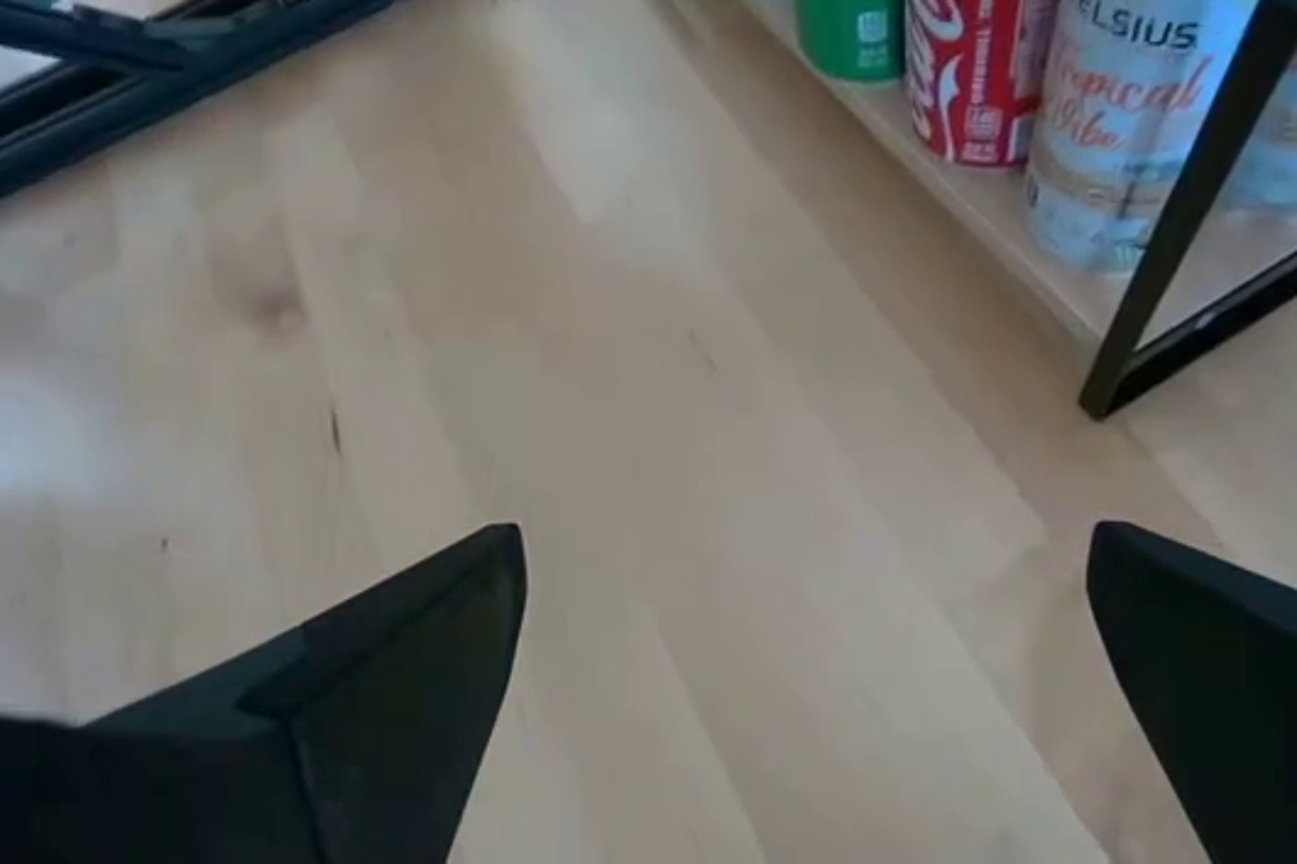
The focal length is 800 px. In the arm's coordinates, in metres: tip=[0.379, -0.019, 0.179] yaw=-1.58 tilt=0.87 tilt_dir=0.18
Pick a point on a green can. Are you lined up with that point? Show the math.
Green can: pixel (830, 20)
Going straight down, the gripper lands at: (887, 729)
Gap right in the picture ≈ 0.004 m
Gap up in the picture ≈ 0.248 m
Picture right, in the arm's axes = (cos(yaw), sin(yaw)) = (cos(-1.58), sin(-1.58)) = (-0.009, -1.000)
Picture up, in the arm's axes = (-sin(yaw), cos(yaw)) = (1.000, -0.009)
Move = gap right × picture right + gap up × picture up = 0.004 × (-0.009, -1.000) + 0.248 × (1.000, -0.009) = (0.248, -0.006) m
New position = tip + move = (0.379, -0.019) + (0.248, -0.006) = (0.627, -0.025) m
Distance to move = √(0.248² + (-0.006)²) = 0.248 m
Lined up (within 0.02 m)? 0.248 ≥ 0.02, so no
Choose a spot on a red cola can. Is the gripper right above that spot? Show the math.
Red cola can: pixel (977, 23)
Going straight down, the gripper lands at: (887, 729)
Gap right in the picture ≈ 0.049 m
Gap up in the picture ≈ 0.188 m
Picture right, in the arm's axes = (cos(yaw), sin(yaw)) = (cos(-1.58), sin(-1.58)) = (-0.009, -1.000)
Picture up, in the arm's axes = (-sin(yaw), cos(yaw)) = (1.000, -0.009)
Move = gap right × picture right + gap up × picture up = 0.049 × (-0.009, -1.000) + 0.188 × (1.000, -0.009) = (0.188, -0.051) m
New position = tip + move = (0.379, -0.019) + (0.188, -0.051) = (0.567, -0.070) m
Distance to move = √(0.188² + (-0.051)²) = 0.195 m
Lined up (within 0.02 m)? 0.195 ≥ 0.02, so no
